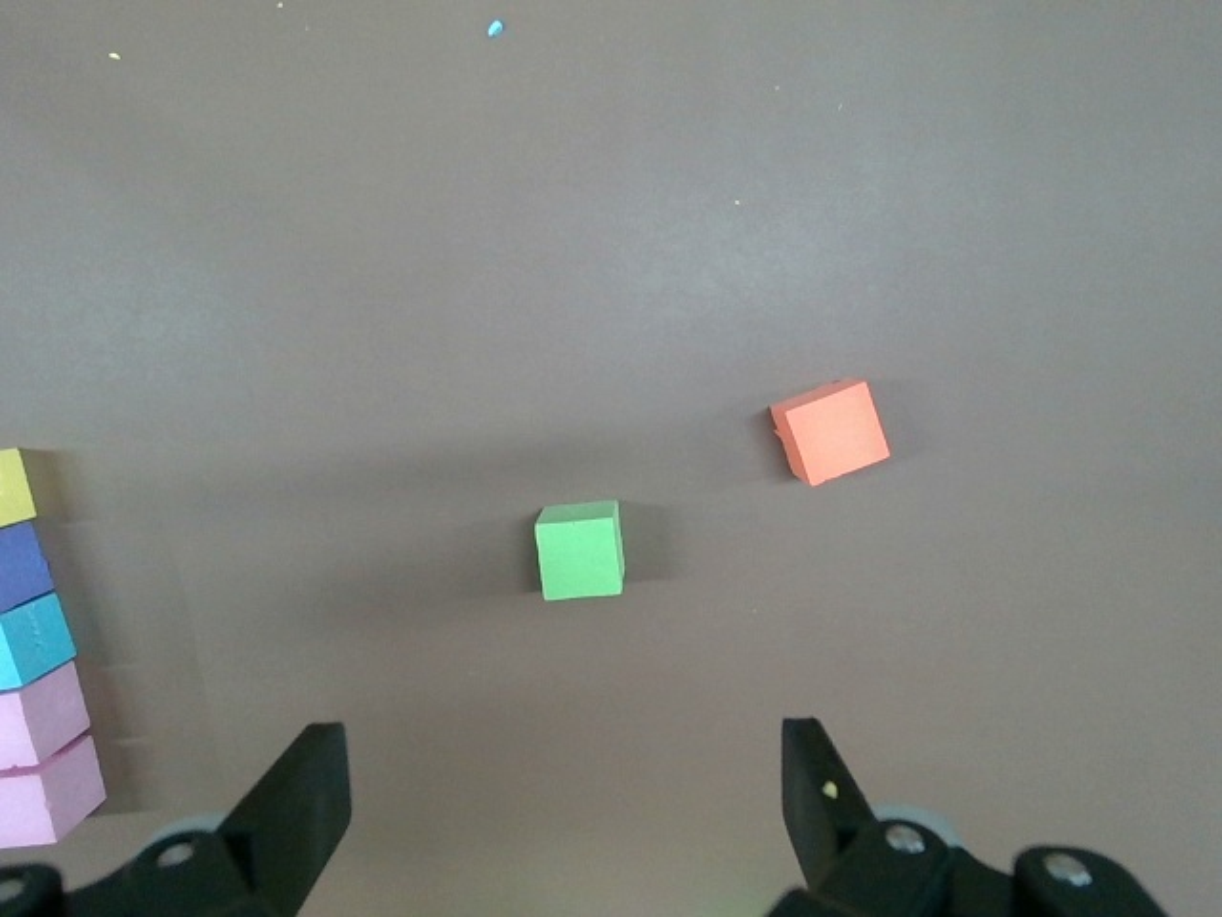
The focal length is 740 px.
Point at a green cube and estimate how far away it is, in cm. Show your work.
Pixel: (577, 551)
Endpoints: (574, 505), (583, 598)
Span in the image = √((583 - 574)² + (598 - 505)²) = 93 px
Real span ≈ 7.2 cm
Depth = focal length · real span / span in the image = 740 · 7.2 / 93 = 57.3 cm
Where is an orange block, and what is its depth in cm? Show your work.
Pixel: (831, 432)
Endpoints: (814, 390), (847, 474)
Span in the image = √((847 - 814)² + (474 - 390)²) = 90 px
Real span ≈ 6.5 cm
Depth = focal length · real span / span in the image = 740 · 6.5 / 90 = 53.4 cm
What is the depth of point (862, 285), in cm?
57.2
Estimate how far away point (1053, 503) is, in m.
0.60
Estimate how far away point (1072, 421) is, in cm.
58.5
